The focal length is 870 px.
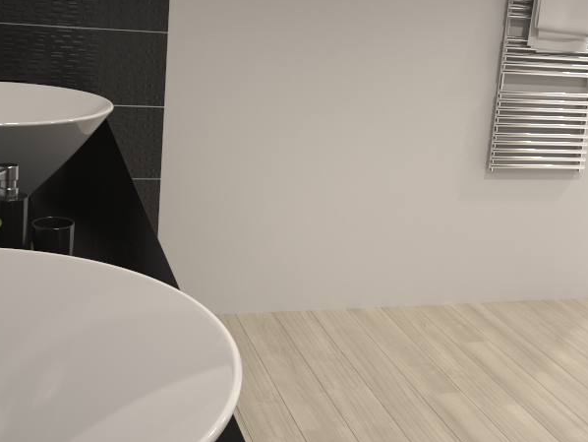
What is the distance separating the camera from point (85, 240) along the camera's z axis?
170 cm

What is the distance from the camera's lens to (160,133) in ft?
10.9

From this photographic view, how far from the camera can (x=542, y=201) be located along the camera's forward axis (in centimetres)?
389

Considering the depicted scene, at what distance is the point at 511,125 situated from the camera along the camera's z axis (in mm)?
3680

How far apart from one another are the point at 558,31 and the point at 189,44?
1537 millimetres

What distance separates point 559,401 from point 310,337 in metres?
0.95

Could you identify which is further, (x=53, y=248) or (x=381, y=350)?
(x=381, y=350)

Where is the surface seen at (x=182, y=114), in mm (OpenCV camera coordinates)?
(-426, -406, 3315)

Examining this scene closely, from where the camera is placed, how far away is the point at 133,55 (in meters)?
3.20

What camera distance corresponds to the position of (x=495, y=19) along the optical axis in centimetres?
356

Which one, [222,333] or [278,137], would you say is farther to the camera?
[278,137]

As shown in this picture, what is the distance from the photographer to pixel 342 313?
12.2 ft

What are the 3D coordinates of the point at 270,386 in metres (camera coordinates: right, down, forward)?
(-0.08, 0.56, 3.03)

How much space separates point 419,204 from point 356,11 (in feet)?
2.86

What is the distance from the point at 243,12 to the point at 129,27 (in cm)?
43

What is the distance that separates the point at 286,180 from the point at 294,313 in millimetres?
565

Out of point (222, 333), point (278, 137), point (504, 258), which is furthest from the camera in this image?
point (504, 258)

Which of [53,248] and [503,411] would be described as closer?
[53,248]

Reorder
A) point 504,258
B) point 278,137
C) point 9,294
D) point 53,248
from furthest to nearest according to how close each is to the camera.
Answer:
point 504,258 > point 278,137 > point 53,248 > point 9,294

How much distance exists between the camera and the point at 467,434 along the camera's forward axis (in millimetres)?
2816

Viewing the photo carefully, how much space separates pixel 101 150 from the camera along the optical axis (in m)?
2.48

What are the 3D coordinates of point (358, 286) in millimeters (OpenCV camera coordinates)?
(275, 278, 3746)

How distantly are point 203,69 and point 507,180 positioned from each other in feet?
4.73
